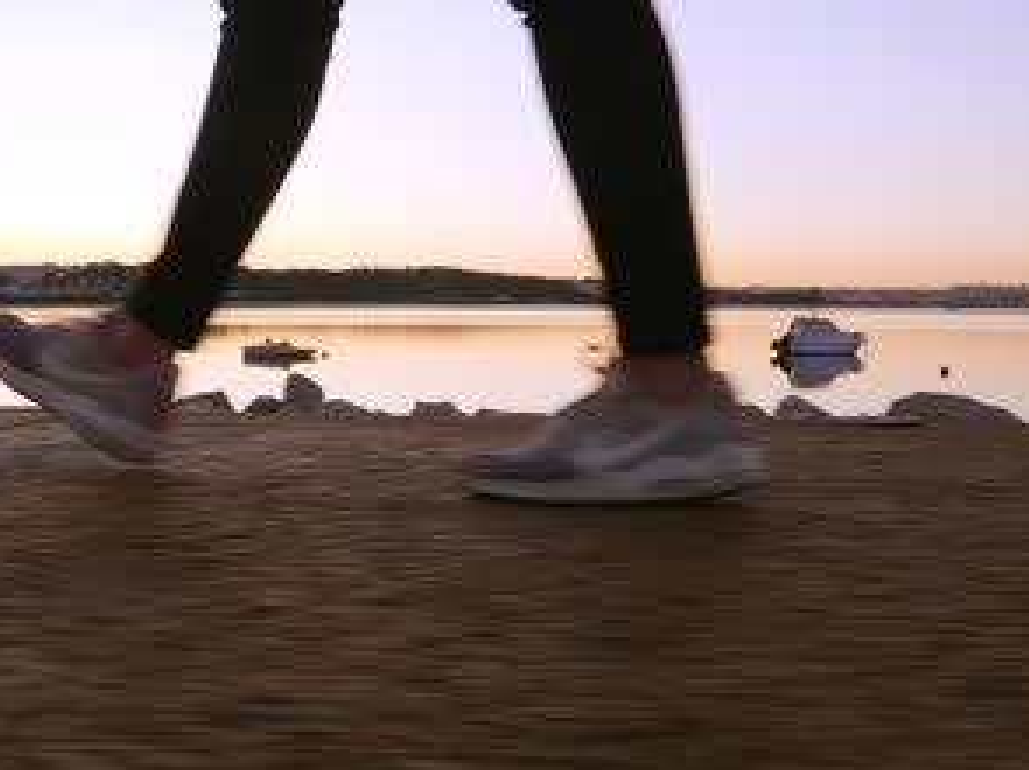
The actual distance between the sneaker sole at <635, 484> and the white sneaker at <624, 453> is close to 0.03 meters.
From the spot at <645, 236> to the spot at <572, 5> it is 0.23 meters.
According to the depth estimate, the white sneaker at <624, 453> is 2.37 meters from the camera.
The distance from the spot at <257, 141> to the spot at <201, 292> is 0.17 meters.
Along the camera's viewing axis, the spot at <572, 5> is 2.33 meters out.
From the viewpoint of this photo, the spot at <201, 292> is 2.61 meters away.
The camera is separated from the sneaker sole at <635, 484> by 2.36 meters.
